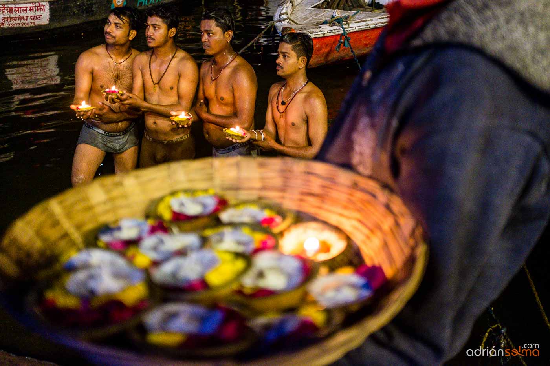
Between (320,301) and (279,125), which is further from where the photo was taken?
(279,125)

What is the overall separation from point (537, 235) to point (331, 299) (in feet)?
2.55

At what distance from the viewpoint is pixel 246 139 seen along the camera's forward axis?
455 cm

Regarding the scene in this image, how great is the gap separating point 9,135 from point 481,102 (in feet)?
29.3

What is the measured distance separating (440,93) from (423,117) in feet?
0.29

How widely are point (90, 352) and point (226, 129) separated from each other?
3411 millimetres

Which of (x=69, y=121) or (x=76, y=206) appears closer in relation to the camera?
(x=76, y=206)

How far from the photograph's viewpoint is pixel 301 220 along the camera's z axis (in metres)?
2.24

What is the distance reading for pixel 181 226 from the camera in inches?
84.4

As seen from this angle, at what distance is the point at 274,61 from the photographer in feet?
44.2

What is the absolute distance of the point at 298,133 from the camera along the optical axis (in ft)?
16.7

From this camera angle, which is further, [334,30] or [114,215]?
[334,30]

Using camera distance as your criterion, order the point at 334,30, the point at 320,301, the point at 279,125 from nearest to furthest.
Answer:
1. the point at 320,301
2. the point at 279,125
3. the point at 334,30

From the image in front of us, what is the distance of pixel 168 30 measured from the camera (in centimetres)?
575

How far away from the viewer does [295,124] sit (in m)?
5.08

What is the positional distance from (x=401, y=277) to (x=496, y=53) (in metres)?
0.78

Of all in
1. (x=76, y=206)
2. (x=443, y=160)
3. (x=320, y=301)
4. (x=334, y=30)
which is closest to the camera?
(x=443, y=160)

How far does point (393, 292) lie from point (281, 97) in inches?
160

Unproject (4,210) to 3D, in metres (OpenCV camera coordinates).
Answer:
(-3.72, 0.38, 6.07)

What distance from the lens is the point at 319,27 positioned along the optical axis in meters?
11.7

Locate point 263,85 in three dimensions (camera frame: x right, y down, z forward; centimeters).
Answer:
(-31, -253, 1143)

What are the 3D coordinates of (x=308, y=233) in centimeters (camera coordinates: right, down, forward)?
(16, 24, 210)

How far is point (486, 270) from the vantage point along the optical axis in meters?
1.58
